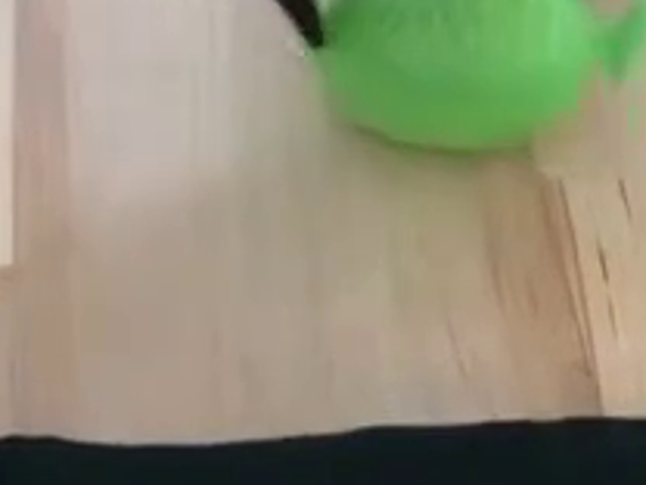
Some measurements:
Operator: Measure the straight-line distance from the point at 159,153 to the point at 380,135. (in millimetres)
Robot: 59 millimetres
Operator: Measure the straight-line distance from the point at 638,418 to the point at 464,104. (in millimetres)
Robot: 86 millimetres
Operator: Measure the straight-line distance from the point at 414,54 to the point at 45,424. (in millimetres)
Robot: 123 millimetres
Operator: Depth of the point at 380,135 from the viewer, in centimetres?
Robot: 28 centimetres
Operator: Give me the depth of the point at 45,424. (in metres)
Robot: 0.23 metres
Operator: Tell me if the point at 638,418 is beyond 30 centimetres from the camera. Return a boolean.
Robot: false
